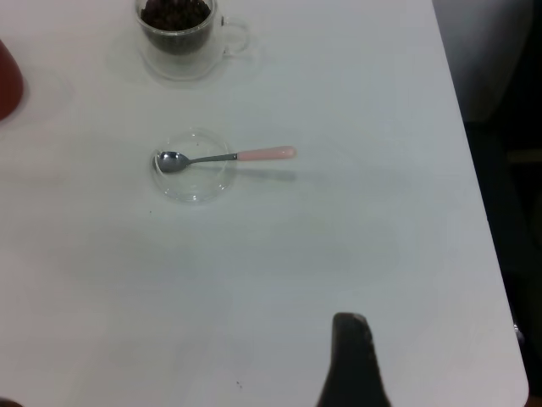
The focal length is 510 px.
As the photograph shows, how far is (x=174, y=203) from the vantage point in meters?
0.510

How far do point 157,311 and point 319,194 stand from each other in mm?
195

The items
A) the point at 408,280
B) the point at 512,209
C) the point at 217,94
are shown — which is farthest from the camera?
the point at 512,209

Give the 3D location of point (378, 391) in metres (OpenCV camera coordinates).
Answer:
(0.019, 0.031, 0.089)

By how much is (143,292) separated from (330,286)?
17.1cm

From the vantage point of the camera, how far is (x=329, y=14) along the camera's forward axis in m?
0.642

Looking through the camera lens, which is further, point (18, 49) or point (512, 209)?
point (512, 209)

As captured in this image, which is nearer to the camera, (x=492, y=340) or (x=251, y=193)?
(x=492, y=340)

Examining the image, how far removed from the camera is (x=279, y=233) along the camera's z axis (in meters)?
0.500

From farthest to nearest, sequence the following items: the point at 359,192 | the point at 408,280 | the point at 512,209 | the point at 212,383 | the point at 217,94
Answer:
the point at 512,209
the point at 217,94
the point at 359,192
the point at 408,280
the point at 212,383

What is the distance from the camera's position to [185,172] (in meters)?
0.527

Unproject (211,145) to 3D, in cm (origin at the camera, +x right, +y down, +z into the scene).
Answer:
(-5.8, -6.7, 54.5)

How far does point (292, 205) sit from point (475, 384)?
0.227 m

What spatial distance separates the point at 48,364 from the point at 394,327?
298 mm

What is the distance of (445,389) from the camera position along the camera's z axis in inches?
17.26

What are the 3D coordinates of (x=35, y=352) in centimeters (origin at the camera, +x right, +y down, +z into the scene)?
(-19.4, 12.1, 43.9)

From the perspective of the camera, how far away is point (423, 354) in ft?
1.481

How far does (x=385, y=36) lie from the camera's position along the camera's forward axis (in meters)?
0.629

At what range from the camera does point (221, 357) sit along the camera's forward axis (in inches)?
17.43

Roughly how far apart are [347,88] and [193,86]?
0.572 feet

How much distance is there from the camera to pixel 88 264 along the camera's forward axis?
47.7 cm

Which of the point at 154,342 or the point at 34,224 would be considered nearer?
the point at 154,342

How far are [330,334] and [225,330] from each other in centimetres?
9.3
